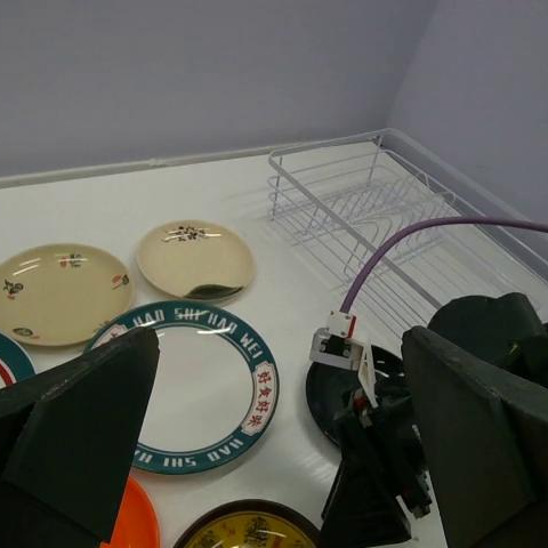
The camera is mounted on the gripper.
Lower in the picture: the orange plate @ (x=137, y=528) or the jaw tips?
the orange plate @ (x=137, y=528)

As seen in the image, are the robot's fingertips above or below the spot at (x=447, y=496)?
above

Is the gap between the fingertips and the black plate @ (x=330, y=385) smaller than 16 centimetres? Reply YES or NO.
NO

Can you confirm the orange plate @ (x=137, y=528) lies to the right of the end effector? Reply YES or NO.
NO

